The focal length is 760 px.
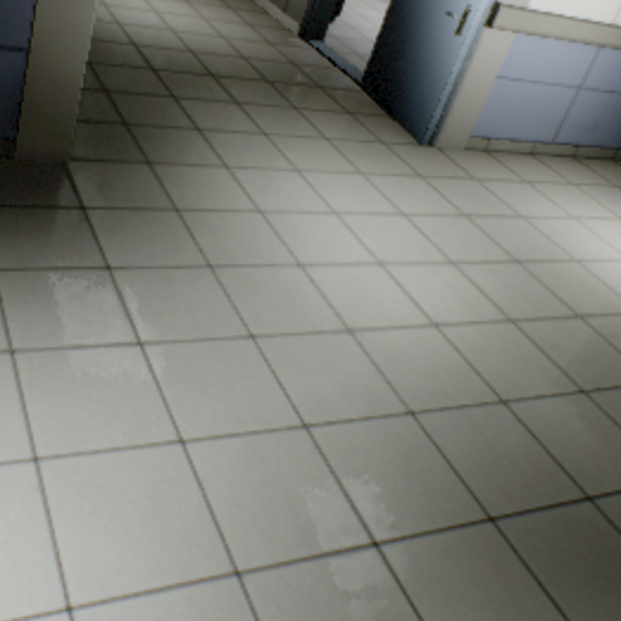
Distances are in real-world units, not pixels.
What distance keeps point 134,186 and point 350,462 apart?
1.93 meters

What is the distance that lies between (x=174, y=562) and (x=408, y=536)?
31.9 inches

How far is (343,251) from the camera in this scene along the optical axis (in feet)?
13.5

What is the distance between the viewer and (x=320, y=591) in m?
2.42

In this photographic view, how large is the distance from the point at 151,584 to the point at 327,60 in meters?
5.70

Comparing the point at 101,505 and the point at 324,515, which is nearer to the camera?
the point at 101,505

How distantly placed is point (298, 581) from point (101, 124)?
3034mm

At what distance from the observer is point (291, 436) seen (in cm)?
288

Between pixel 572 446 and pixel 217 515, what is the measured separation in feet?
5.37

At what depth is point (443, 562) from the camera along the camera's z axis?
2.68m

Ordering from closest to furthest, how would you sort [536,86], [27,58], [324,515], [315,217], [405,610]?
1. [405,610]
2. [324,515]
3. [27,58]
4. [315,217]
5. [536,86]

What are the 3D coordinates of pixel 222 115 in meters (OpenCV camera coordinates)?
(-0.62, -1.37, 5.12)

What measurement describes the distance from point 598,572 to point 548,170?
401cm

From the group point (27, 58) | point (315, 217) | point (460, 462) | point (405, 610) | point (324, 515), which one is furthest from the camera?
point (315, 217)

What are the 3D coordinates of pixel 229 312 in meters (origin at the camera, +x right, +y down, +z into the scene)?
(-0.37, -0.01, 3.35)

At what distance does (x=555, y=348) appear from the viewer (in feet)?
13.1

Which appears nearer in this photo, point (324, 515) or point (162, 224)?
point (324, 515)

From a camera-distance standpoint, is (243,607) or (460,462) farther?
(460,462)

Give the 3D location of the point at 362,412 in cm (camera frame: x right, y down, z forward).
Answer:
(19, 38, 312)

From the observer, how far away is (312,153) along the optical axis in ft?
16.6

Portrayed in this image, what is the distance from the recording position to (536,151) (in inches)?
254

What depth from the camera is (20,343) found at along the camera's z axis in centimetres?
277

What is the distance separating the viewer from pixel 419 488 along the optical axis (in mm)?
2903
